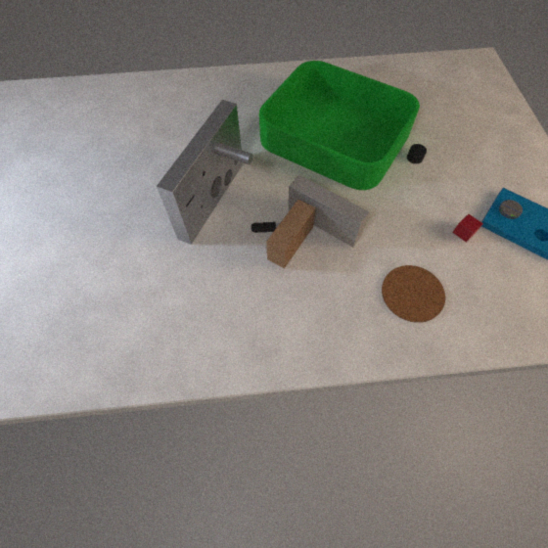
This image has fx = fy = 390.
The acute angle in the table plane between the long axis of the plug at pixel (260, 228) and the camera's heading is 87°.
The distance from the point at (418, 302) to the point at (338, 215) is 17.1 centimeters.
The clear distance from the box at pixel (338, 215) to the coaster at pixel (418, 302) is 6.7 centimeters.
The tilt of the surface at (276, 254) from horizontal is 90°.
